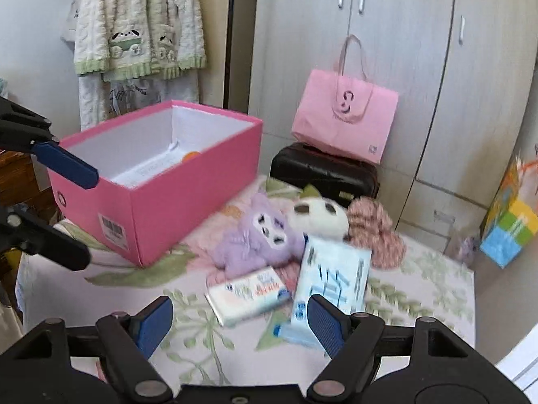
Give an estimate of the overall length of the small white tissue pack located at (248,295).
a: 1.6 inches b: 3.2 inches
b
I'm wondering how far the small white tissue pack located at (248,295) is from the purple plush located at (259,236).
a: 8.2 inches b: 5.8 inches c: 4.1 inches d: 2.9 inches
d
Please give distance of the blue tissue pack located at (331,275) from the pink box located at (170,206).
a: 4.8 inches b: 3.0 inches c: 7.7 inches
c
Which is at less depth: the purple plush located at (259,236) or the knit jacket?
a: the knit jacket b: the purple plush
b
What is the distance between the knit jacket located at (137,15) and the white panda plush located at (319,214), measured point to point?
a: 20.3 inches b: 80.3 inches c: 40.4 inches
c
